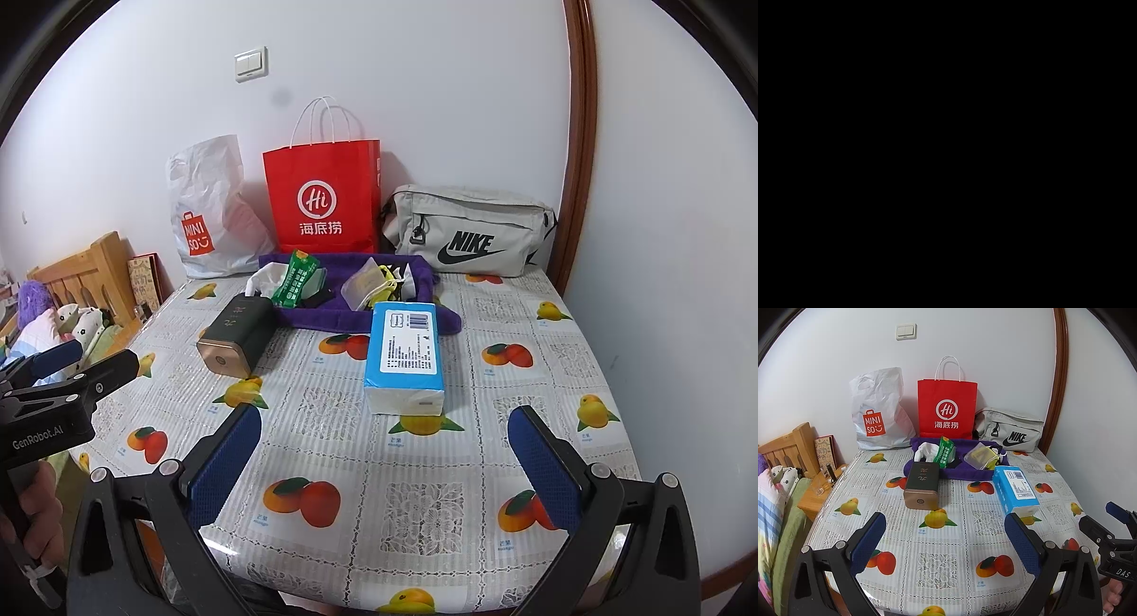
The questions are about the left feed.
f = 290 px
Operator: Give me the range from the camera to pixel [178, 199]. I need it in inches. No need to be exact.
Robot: Its depth is about 19 in.
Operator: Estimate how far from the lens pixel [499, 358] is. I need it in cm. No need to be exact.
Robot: I'd estimate 41 cm.
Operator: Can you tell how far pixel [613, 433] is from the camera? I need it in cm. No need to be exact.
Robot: Maybe 28 cm.
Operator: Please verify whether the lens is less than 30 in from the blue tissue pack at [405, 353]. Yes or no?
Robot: yes
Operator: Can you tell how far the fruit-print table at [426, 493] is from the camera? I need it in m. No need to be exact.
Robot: Somewhere near 0.26 m.
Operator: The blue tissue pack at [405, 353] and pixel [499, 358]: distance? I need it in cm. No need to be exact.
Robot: ~17 cm
